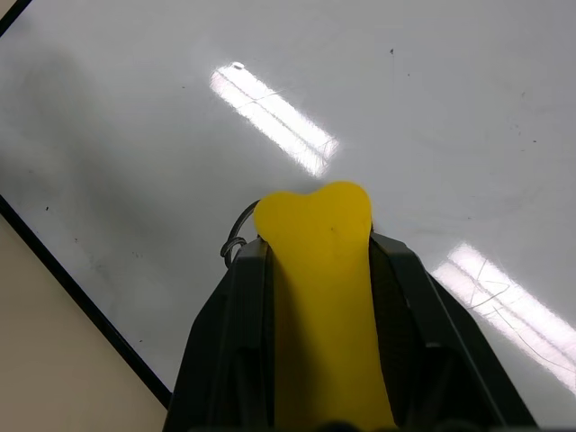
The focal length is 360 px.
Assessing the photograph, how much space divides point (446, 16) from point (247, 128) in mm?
76

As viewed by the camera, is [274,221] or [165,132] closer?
[274,221]

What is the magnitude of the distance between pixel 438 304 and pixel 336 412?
0.04 meters

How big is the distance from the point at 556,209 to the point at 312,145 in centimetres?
7.7

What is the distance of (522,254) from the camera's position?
10.6cm

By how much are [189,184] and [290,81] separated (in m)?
0.05

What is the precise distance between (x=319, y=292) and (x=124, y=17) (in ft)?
0.41

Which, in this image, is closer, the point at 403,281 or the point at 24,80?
the point at 403,281

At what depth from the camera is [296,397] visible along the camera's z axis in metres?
0.08

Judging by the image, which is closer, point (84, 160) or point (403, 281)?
point (403, 281)

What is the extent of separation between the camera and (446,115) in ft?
0.37

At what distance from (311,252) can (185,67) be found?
0.09 meters

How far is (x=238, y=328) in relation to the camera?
6.5 cm

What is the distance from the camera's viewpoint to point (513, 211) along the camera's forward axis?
0.11 m

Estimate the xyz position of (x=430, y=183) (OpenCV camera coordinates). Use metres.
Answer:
(0.047, -0.010, 0.112)

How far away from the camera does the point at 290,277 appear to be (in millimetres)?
90

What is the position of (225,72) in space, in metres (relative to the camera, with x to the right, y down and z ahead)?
(-0.021, -0.051, 0.126)

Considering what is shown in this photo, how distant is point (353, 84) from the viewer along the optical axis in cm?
11.9

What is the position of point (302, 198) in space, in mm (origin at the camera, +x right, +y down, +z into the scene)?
(5, -5, 95)

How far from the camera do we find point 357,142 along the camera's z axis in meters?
0.12

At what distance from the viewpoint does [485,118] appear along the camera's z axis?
0.11m
